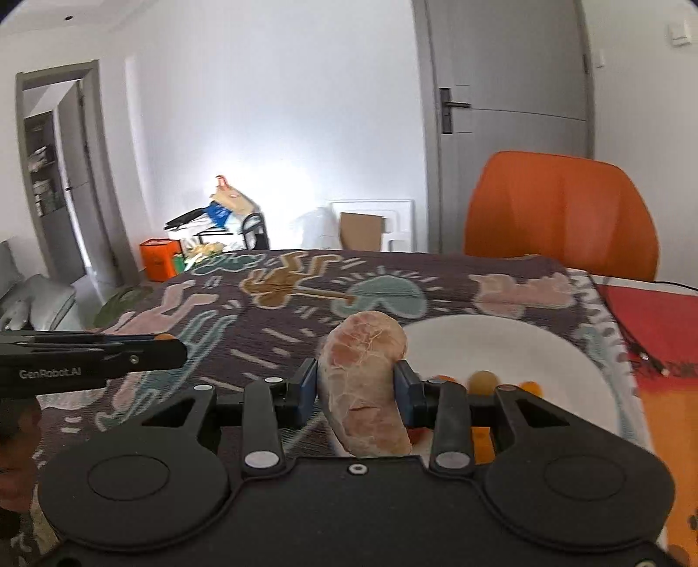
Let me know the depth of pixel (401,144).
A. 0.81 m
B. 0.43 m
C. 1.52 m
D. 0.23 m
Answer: C. 1.52 m
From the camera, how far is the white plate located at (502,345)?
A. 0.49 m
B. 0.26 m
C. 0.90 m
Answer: B. 0.26 m
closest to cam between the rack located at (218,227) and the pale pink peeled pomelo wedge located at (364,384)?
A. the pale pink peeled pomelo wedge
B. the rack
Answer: A. the pale pink peeled pomelo wedge
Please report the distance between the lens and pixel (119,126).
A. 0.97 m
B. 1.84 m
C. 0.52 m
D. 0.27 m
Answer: B. 1.84 m
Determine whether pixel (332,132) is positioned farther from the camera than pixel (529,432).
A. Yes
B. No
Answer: A. Yes
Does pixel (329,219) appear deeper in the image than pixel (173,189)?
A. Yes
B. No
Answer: B. No
